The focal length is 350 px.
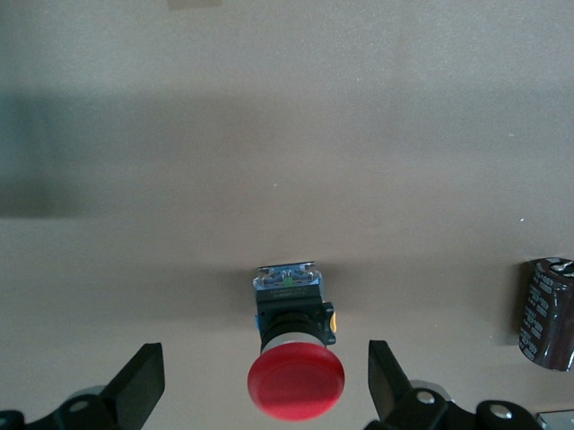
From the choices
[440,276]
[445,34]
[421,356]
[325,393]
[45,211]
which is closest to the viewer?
[325,393]

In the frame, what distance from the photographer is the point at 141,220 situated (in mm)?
187

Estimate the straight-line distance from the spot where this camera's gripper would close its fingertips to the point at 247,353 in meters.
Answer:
0.07

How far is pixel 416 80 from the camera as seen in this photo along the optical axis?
0.553ft

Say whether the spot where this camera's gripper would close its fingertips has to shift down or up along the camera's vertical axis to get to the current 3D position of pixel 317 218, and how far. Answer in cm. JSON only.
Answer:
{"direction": "up", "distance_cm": 6.3}

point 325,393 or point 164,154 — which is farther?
point 164,154

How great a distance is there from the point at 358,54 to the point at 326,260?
10.9cm

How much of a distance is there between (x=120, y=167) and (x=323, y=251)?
0.384ft

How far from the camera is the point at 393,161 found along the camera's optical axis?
18.2cm

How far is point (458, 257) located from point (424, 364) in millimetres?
81

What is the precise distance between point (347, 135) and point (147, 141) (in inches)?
3.95

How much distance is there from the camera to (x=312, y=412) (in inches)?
5.63

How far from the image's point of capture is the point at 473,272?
0.21m

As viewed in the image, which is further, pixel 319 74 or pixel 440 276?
pixel 440 276

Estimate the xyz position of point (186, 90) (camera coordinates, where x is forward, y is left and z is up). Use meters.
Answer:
(0.165, 0.049, 0.061)

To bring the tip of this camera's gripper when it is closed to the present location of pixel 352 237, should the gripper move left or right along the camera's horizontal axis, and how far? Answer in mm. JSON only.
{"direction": "right", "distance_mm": 46}

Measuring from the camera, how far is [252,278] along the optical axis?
20.4 centimetres

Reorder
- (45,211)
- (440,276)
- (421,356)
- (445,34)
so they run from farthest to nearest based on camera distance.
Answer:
(421,356)
(440,276)
(45,211)
(445,34)

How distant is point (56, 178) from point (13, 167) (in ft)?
0.07

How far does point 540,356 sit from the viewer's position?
20.6 cm

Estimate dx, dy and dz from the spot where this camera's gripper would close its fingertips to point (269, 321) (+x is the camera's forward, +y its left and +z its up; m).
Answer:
(0.005, 0.000, 0.012)

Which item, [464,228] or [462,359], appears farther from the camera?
[462,359]

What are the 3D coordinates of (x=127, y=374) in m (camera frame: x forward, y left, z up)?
(0.122, 0.057, -0.055)

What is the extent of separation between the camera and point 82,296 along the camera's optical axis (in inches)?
7.93

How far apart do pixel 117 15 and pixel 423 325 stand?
0.779 feet

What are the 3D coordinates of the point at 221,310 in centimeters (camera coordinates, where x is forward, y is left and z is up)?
(21.0, 4.2, -5.5)

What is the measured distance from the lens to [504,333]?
22.8cm
